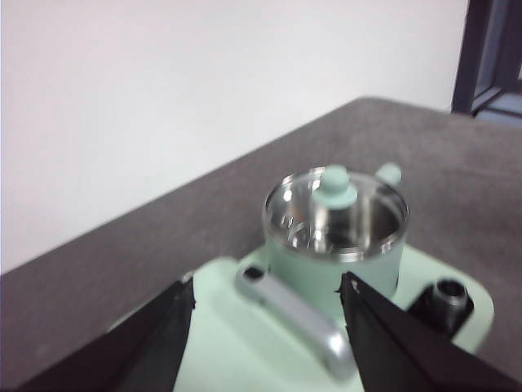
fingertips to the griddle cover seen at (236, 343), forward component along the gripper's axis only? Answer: Along the gripper's pointing direction, the griddle cover seen at (236, 343) lies ahead of the fingertips by 17.2cm.
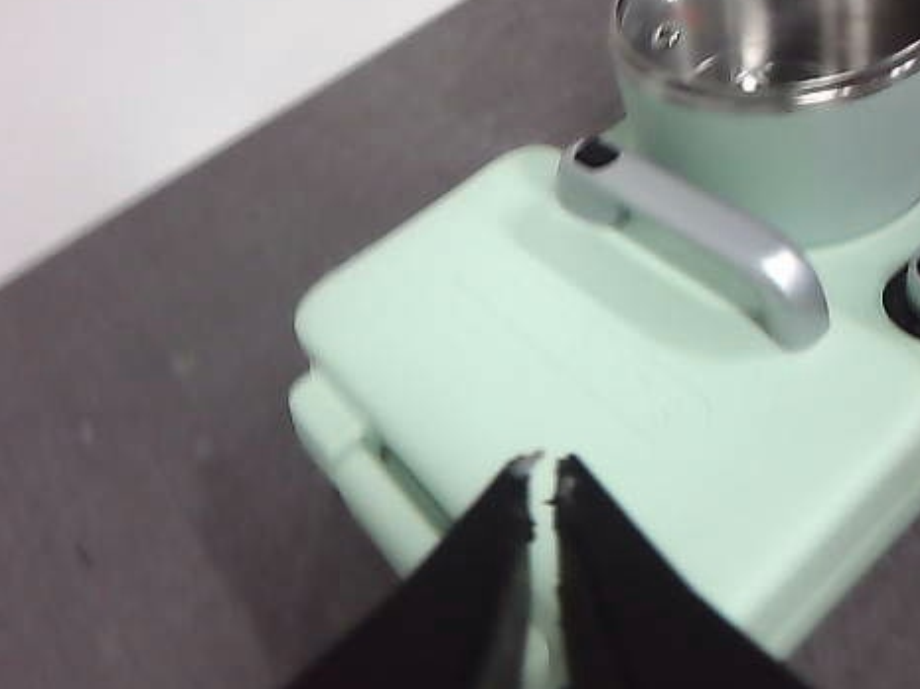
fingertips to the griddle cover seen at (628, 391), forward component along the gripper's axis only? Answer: Along the gripper's pointing direction, the griddle cover seen at (628, 391) lies ahead of the fingertips by 20.6cm.
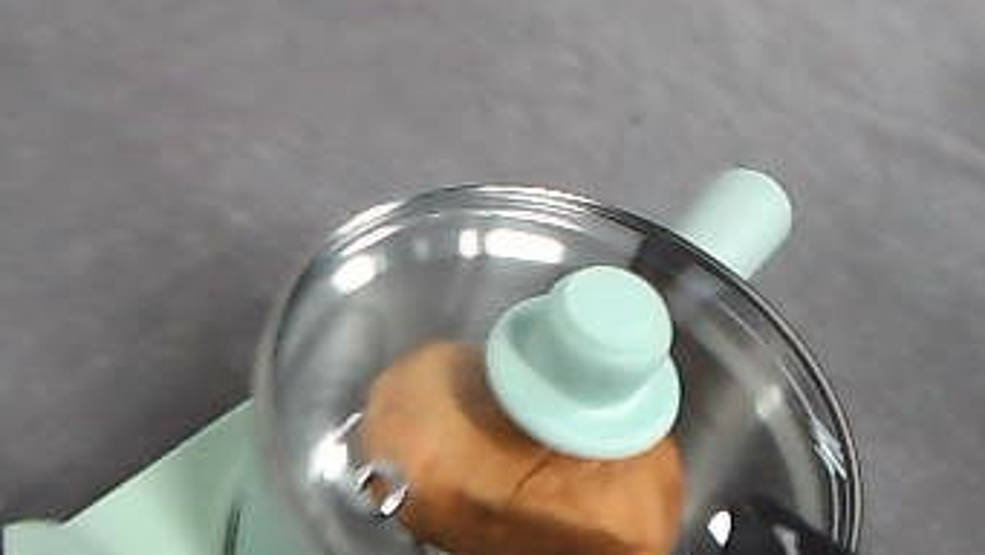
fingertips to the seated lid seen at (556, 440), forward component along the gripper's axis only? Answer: Along the gripper's pointing direction, the seated lid seen at (556, 440) lies ahead of the fingertips by 17.1cm.
